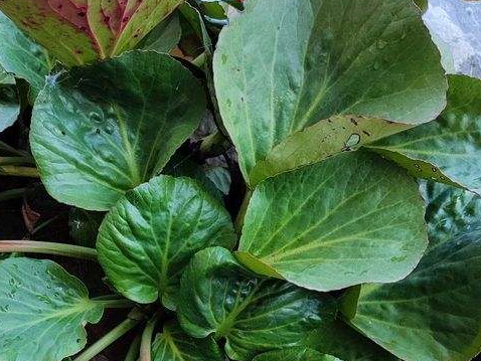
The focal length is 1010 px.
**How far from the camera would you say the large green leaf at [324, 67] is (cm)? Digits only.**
84.3

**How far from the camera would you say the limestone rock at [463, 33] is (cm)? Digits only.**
130.4

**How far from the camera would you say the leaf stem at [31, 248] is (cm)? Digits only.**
90.7

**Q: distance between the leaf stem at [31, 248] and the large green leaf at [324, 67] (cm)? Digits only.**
29.9

